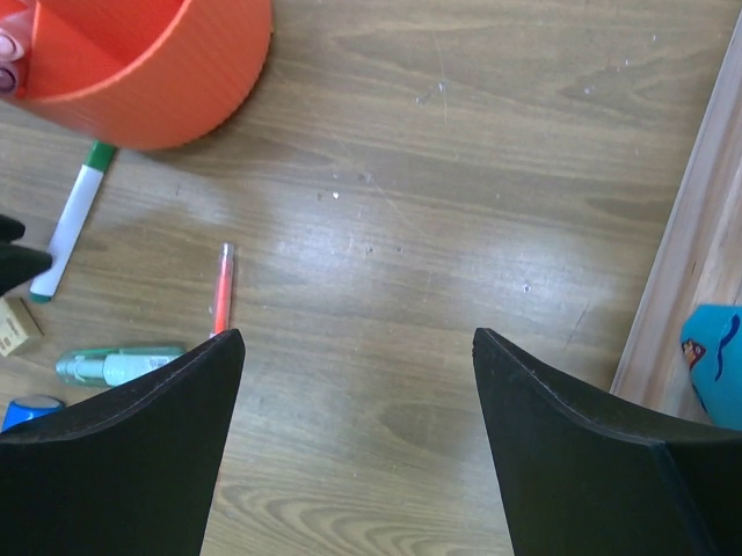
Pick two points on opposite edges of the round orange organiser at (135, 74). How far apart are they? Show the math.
Real size ≈ 10.5 cm
Edge pixels: (27, 74), (257, 74)
Apparent size = 257 − 27 = 230 px
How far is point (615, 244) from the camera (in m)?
0.25
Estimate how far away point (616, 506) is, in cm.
6.1
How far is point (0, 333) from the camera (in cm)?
28.3
